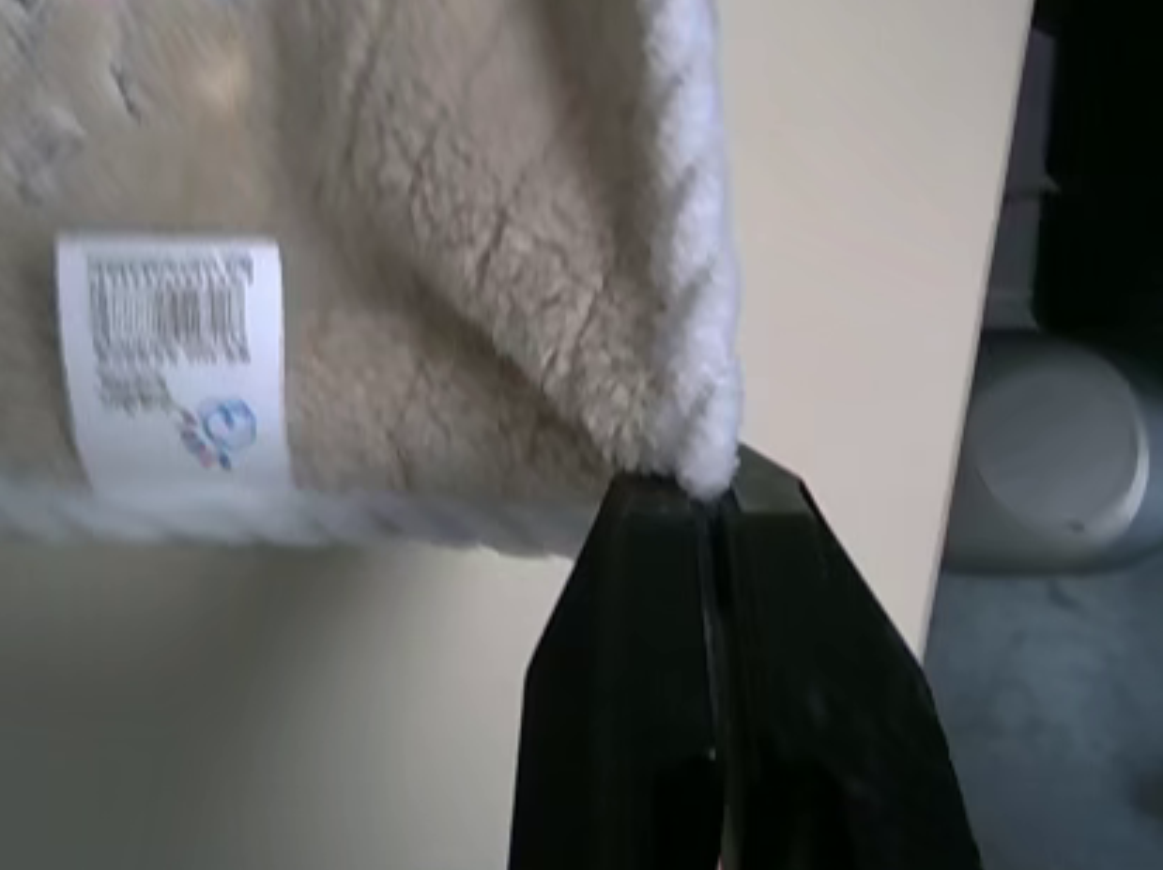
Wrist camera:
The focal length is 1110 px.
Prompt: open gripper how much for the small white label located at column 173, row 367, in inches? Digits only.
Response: 1.2

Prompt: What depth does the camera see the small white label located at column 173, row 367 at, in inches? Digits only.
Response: 6.1

